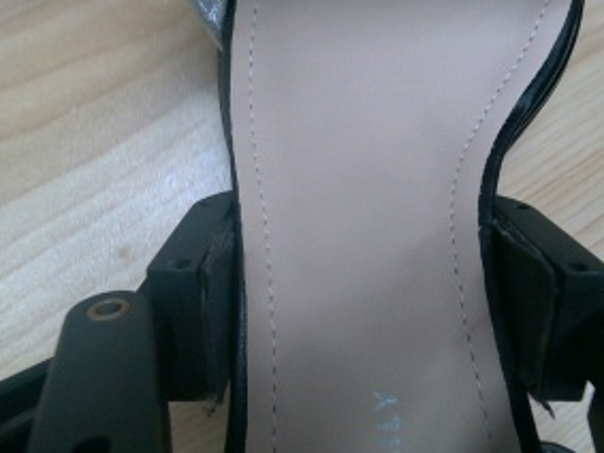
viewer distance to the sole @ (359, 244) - 8.7 centimetres.
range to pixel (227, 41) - 9.6 centimetres.
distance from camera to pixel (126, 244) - 11.8 centimetres.
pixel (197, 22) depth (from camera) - 12.8 centimetres.
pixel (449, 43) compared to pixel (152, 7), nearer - Pixel (449, 43).
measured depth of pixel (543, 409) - 10.9 centimetres.
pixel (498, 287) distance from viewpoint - 8.6 centimetres.
